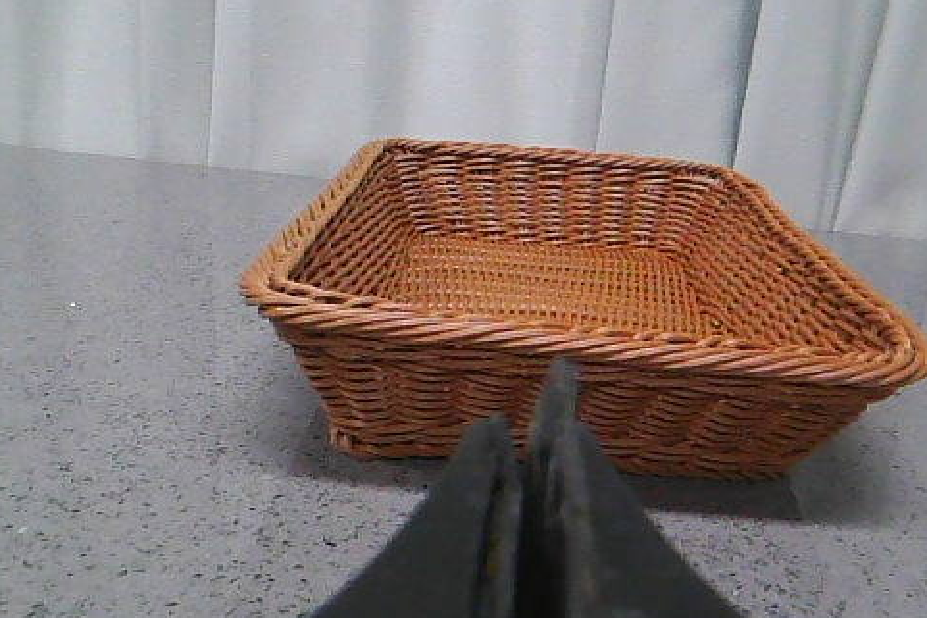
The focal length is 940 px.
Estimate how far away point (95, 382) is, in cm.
38.9
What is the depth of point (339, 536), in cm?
30.0
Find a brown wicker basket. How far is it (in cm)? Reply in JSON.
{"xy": [583, 289], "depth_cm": 53.9}
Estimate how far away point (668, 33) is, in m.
0.752
